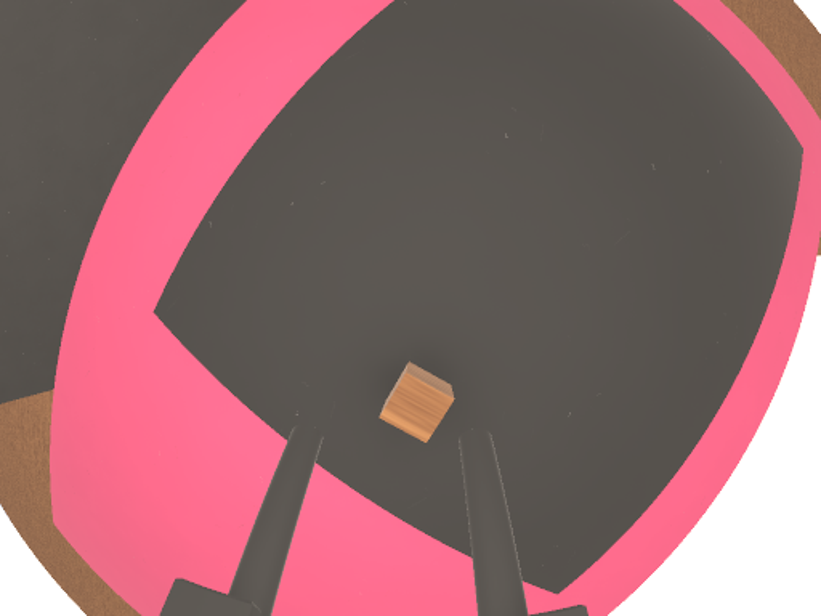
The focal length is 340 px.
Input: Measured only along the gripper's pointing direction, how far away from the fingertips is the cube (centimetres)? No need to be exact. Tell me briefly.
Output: 3 centimetres forward.
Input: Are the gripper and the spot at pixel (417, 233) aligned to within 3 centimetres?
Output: No
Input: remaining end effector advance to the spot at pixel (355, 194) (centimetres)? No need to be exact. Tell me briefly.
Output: About 9 centimetres.
